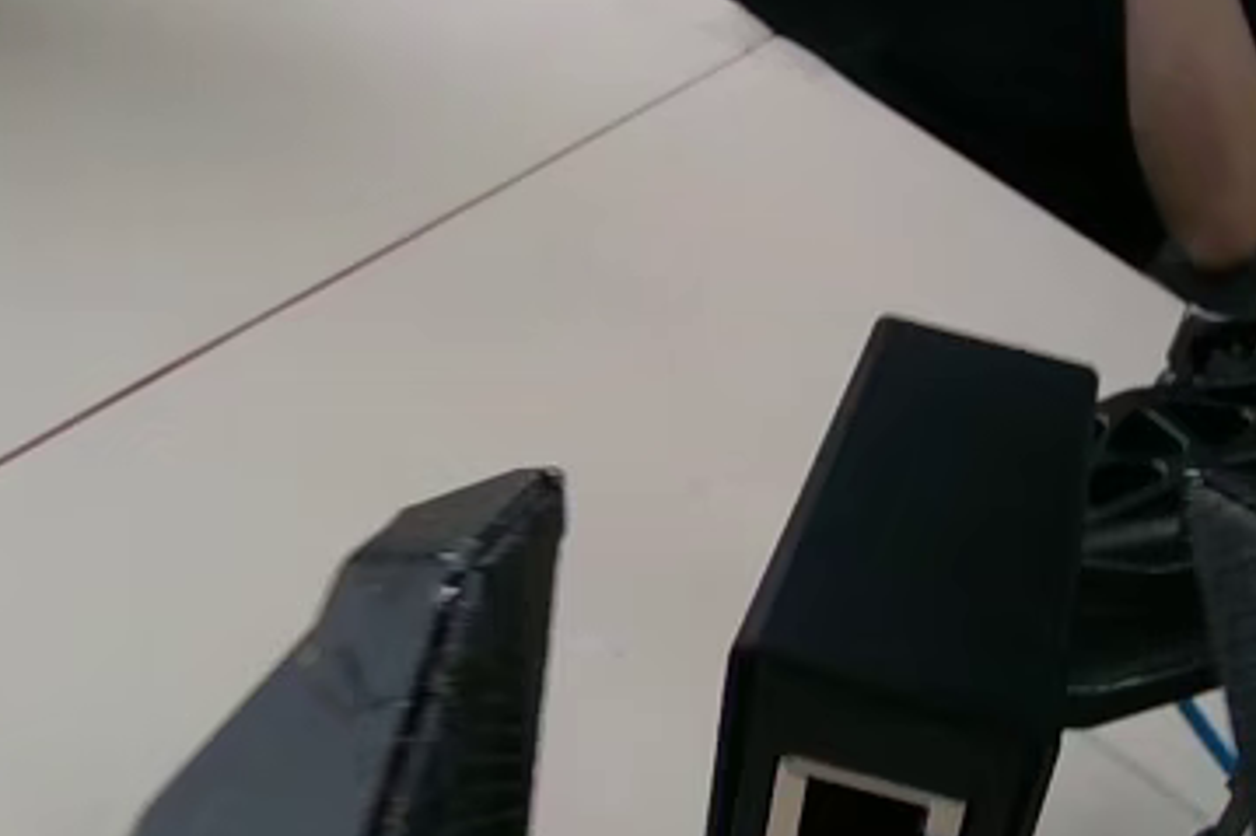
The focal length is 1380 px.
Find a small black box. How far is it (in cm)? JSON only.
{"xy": [904, 757], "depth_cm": 8.8}
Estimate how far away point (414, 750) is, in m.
0.067
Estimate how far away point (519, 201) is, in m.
0.427
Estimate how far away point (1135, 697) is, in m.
0.141
